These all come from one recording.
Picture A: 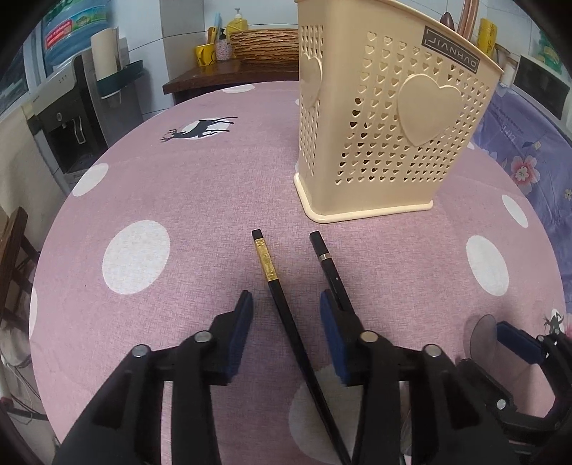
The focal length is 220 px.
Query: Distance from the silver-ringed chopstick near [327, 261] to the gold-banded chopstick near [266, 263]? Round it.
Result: 4 centimetres
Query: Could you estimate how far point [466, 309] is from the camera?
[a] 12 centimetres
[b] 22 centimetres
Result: a
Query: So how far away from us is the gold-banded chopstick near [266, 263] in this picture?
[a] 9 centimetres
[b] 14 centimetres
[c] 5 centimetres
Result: b
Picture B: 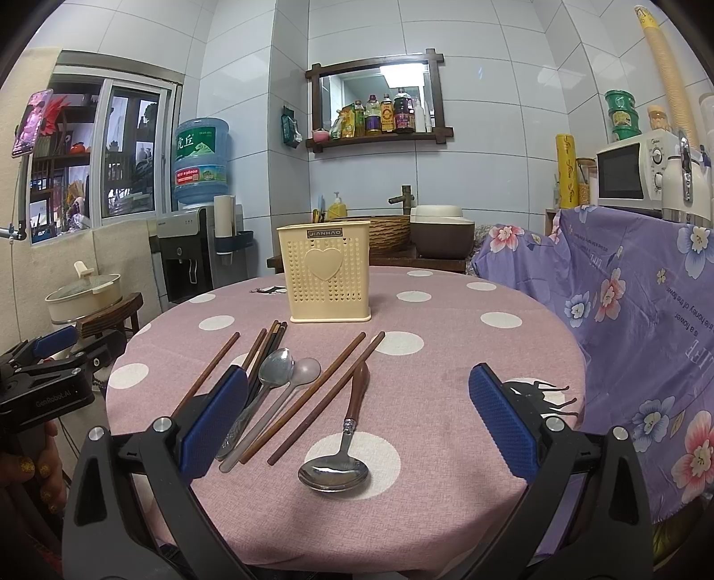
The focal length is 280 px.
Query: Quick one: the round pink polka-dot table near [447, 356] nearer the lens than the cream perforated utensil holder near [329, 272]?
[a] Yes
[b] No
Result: a
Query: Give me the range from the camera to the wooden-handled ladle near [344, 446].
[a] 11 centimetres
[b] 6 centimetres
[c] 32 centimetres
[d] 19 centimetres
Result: d
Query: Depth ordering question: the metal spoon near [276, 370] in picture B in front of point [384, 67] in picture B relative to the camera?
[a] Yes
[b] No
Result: a
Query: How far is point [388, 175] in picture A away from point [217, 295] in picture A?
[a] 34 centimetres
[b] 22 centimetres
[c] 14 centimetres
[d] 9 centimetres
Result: c
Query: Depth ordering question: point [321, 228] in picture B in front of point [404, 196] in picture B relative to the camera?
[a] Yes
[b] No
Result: a
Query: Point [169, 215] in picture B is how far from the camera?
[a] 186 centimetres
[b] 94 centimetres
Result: b
